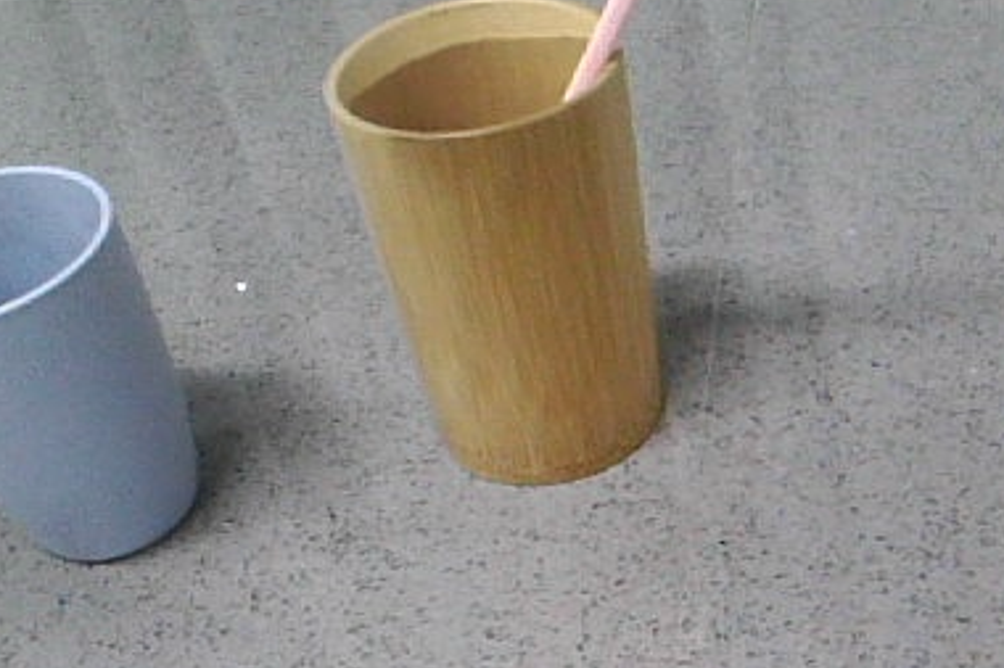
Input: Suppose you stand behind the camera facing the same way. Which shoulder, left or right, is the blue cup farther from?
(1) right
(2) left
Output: 1
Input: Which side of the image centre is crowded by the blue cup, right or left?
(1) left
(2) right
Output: 1
